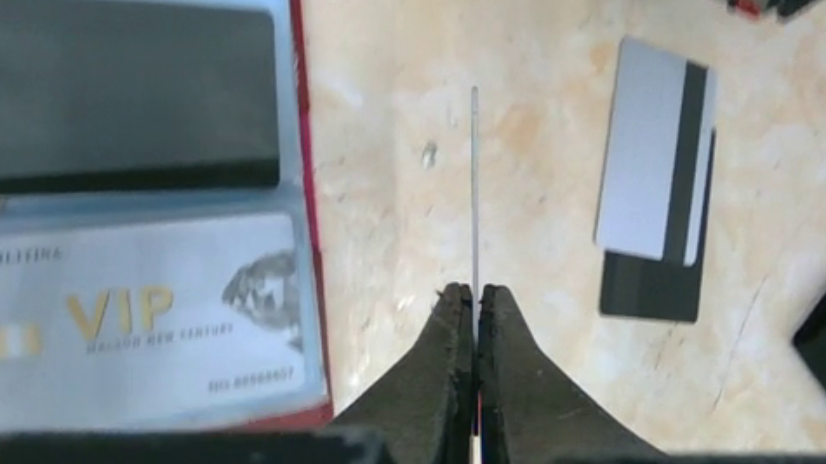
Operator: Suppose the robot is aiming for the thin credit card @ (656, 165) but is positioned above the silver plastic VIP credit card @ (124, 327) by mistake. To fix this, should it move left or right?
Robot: right
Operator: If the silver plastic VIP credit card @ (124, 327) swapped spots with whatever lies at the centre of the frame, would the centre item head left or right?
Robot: left
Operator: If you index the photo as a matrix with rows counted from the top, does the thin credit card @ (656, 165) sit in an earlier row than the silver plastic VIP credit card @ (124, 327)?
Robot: yes
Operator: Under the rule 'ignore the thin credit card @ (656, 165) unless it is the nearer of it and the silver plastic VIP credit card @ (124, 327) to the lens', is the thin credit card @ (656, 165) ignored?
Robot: yes
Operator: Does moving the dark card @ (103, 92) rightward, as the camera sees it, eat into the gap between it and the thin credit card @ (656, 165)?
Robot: yes
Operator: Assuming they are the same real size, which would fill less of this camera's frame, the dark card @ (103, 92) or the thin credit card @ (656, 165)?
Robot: the thin credit card
